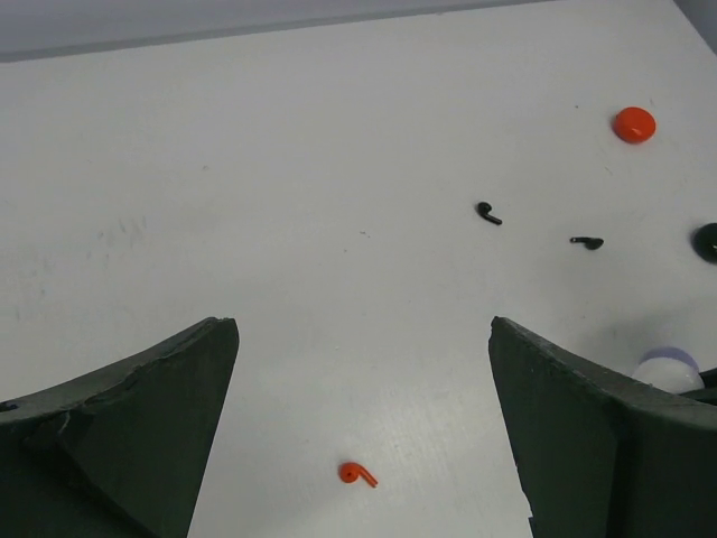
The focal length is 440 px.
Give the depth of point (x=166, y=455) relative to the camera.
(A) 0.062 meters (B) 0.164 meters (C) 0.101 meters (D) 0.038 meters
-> C
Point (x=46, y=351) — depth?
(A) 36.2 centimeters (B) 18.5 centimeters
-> A
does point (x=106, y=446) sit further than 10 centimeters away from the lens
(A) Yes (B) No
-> B
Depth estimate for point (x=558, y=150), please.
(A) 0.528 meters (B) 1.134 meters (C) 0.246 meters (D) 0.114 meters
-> A
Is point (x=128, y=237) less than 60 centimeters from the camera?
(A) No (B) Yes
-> B
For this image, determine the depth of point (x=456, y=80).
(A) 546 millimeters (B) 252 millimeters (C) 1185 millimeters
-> A
